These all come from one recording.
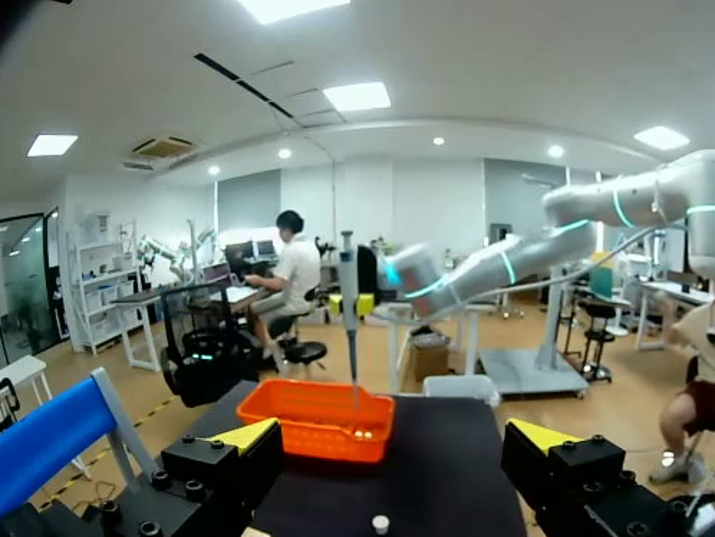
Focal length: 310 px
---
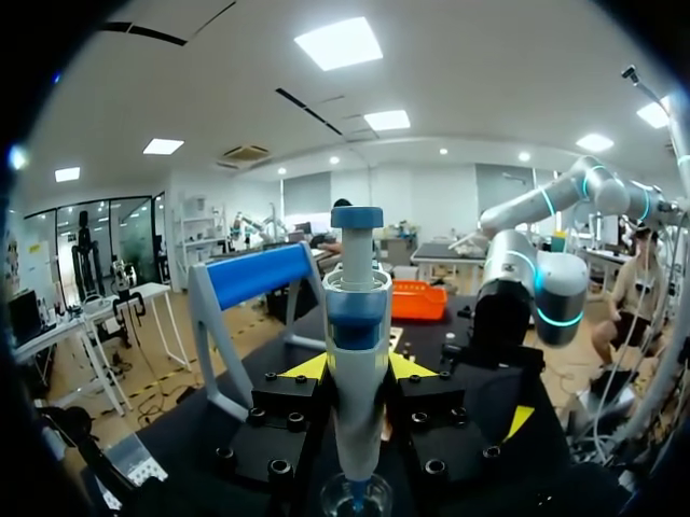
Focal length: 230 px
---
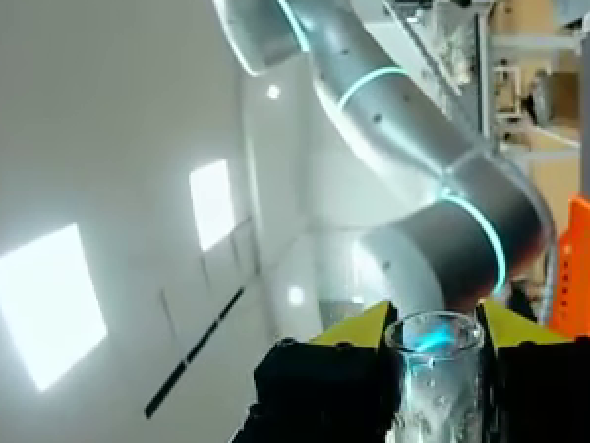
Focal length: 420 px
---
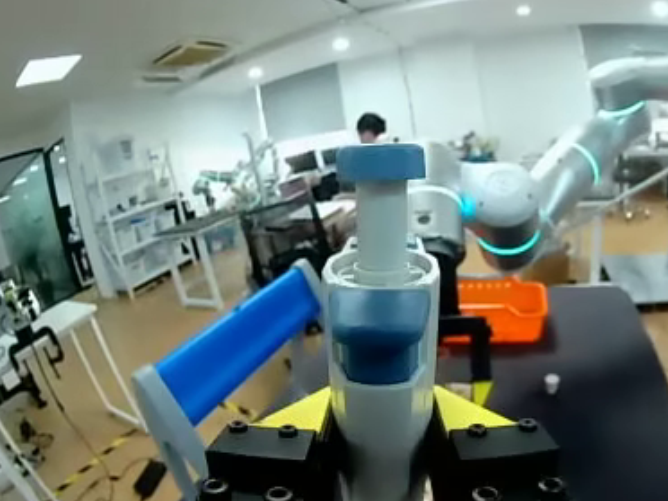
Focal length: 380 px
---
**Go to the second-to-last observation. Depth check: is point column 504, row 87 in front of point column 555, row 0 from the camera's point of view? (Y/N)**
N

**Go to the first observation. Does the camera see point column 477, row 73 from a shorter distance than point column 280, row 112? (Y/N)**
Y

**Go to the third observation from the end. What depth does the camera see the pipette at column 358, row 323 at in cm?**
8 centimeters

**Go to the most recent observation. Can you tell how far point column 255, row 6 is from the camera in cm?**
294 centimeters

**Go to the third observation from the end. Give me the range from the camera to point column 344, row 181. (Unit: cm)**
571 centimeters

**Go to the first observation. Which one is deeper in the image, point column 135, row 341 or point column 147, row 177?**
Point column 147, row 177

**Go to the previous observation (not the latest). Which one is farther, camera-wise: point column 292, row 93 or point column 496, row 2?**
Point column 292, row 93

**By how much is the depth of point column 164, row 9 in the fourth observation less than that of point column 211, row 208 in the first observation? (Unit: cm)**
374 centimeters

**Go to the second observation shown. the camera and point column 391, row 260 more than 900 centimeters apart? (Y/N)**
N

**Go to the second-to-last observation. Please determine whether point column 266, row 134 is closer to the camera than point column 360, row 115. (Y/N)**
N

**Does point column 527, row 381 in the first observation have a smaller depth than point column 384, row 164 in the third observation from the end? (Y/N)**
Y

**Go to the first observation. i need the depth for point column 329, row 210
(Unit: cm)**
558 centimeters

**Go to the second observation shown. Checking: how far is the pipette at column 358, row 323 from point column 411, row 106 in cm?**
329 centimeters

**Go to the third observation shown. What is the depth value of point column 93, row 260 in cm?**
203 centimeters

